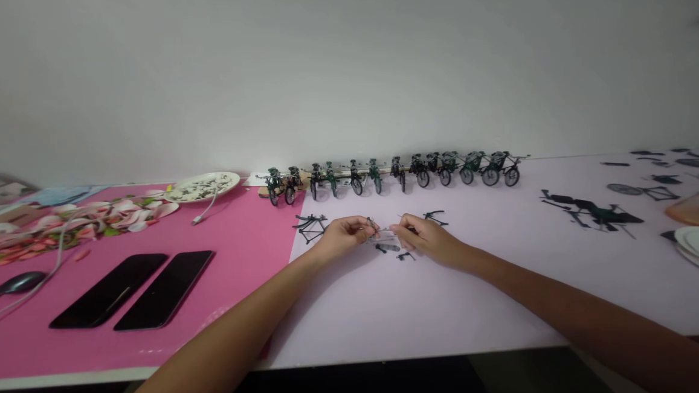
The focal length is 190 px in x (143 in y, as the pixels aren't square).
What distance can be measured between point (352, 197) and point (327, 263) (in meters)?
0.288

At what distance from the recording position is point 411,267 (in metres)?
0.328

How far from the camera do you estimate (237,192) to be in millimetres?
623

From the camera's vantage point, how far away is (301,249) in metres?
0.396

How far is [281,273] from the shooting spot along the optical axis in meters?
0.284

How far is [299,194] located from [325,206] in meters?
0.118

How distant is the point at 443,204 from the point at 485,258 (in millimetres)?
225

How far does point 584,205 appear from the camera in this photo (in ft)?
1.513

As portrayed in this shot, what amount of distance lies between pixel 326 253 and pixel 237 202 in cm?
42.1

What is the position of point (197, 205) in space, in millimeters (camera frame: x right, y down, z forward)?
(-456, 35, 588)

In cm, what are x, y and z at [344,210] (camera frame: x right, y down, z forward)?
(-1.3, 5.0, 50.1)

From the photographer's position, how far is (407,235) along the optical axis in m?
0.320

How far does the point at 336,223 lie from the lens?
35.1cm

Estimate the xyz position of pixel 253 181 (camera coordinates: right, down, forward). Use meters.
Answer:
(-0.337, -0.071, 0.684)

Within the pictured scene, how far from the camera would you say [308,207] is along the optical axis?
0.528 m

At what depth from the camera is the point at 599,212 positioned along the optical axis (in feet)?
1.427

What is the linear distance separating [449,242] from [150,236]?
26.61 inches
